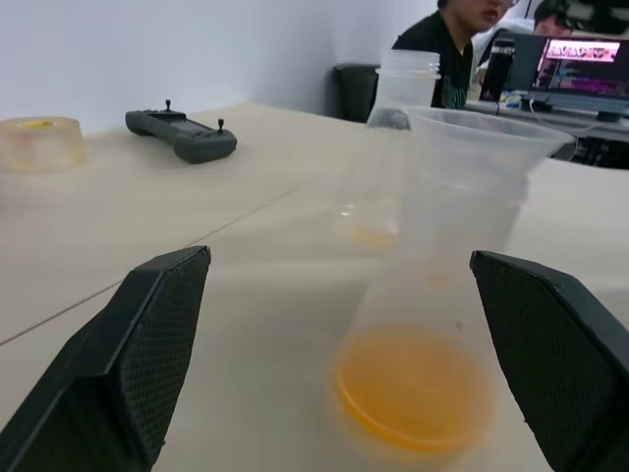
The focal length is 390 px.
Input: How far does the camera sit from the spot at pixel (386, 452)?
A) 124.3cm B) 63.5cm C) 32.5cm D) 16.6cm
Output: D)
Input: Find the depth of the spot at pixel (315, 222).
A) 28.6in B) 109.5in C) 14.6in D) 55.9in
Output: C)
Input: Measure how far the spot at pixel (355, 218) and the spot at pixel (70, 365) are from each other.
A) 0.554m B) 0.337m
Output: B)
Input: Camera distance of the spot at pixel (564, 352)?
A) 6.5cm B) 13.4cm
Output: A)
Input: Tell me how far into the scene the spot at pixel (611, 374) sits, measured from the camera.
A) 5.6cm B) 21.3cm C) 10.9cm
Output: A)
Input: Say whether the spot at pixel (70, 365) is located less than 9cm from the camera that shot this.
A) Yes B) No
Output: A)
